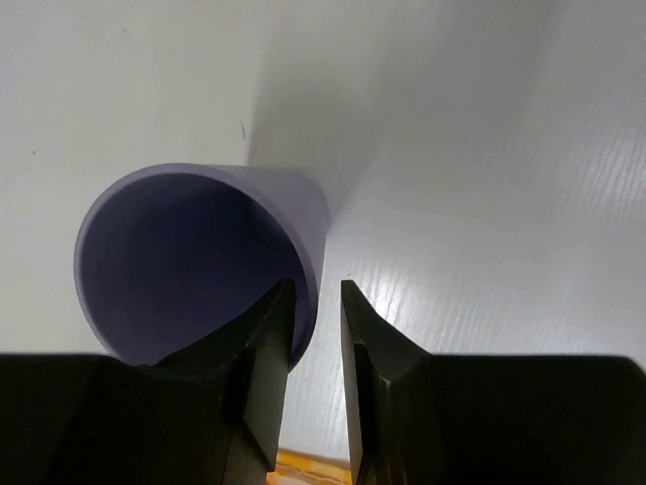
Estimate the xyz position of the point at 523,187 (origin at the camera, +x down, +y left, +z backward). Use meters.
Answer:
(-0.030, -0.110, -0.227)

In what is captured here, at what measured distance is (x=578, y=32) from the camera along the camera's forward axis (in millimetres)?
210

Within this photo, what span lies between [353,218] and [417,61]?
0.100 meters

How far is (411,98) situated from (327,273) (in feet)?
0.393

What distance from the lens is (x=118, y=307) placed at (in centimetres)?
13.5

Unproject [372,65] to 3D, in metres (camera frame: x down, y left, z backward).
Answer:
(-0.104, -0.024, -0.235)

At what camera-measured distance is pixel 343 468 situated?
28.0 centimetres

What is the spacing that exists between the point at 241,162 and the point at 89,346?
0.198m

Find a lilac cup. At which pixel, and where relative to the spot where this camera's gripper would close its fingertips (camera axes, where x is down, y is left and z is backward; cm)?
(193, 254), offset (-1.2, 5.8, -3.3)

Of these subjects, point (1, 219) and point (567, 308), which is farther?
point (1, 219)

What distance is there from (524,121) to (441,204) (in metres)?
0.064

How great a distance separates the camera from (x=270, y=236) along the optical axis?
9.44 inches

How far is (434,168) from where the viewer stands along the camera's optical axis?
236 mm

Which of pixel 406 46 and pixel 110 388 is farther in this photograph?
pixel 406 46

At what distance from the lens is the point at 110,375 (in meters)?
0.037

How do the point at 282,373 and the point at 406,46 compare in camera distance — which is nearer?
the point at 282,373

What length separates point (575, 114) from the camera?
0.216m

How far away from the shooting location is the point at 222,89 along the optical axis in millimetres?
257
